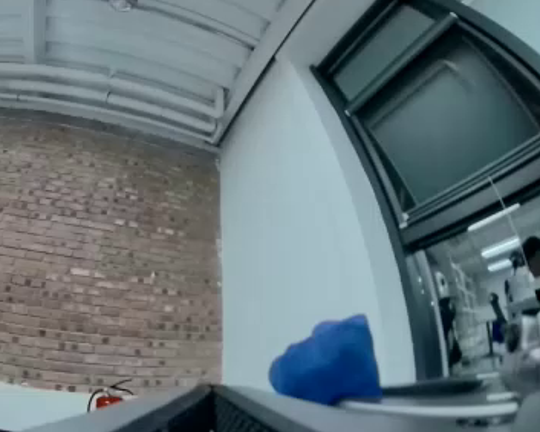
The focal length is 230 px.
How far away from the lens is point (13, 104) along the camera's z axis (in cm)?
118.4

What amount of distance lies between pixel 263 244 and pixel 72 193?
4.415ft

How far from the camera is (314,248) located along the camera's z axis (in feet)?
3.68

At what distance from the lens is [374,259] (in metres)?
0.91

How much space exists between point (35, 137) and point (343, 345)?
224.2 centimetres

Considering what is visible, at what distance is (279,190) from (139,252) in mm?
976

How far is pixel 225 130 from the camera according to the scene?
235.8cm

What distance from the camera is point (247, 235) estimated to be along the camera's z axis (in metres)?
1.56

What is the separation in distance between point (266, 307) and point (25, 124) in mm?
2325

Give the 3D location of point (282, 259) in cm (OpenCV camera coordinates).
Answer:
(7.0, 23.1, 125.3)

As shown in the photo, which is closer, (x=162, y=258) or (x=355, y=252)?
(x=355, y=252)

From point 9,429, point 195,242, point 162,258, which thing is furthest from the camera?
point 195,242

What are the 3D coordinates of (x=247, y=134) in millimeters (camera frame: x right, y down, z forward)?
(-172, -694, 1979)

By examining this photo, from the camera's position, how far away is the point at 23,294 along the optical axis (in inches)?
29.20

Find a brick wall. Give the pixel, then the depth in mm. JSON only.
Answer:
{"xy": [71, 267], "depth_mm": 999}

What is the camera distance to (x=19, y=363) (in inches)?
21.67

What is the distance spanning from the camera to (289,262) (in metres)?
1.21

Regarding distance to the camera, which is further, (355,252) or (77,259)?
(77,259)
